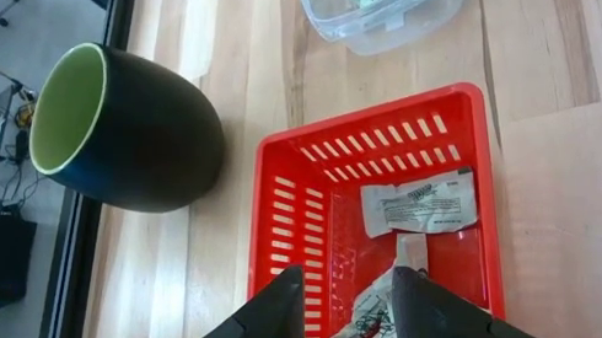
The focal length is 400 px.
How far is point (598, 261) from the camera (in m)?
0.17
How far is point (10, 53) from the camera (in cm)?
306.7
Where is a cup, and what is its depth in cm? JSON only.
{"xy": [128, 144], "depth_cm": 23.1}
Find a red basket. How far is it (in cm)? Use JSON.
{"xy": [412, 138], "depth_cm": 18.9}
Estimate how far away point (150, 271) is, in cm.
32.6
